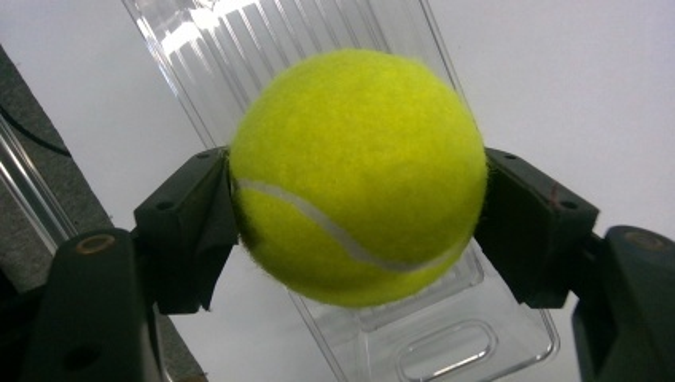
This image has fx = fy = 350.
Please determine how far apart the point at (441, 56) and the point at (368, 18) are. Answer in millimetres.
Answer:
approximately 47 millimetres
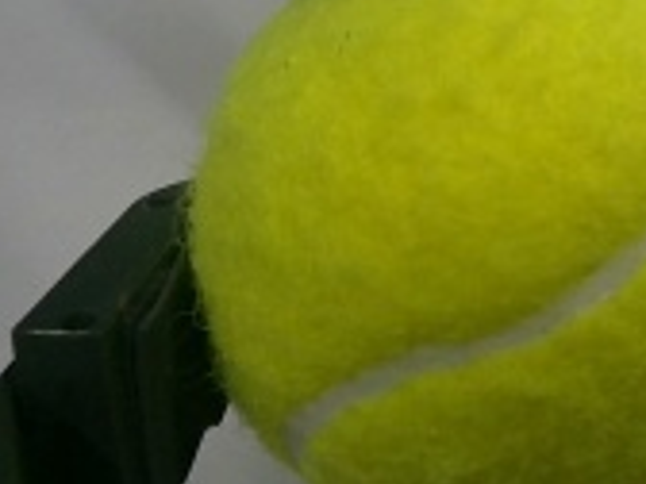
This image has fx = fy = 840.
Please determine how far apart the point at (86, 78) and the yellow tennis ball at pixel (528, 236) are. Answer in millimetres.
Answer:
approximately 186 millimetres
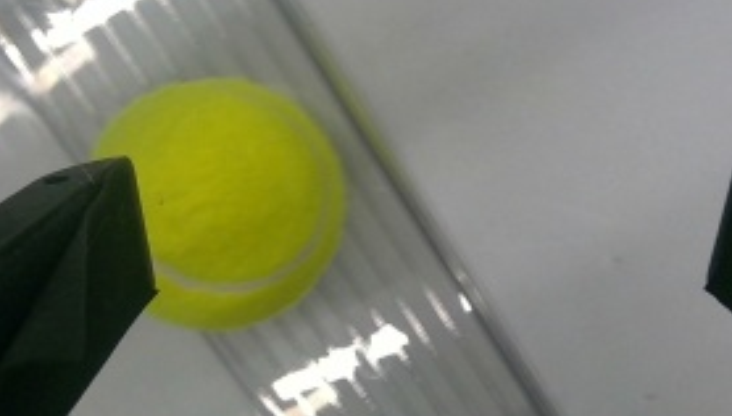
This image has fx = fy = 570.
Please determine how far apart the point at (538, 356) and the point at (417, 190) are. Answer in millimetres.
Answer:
approximately 75 millimetres
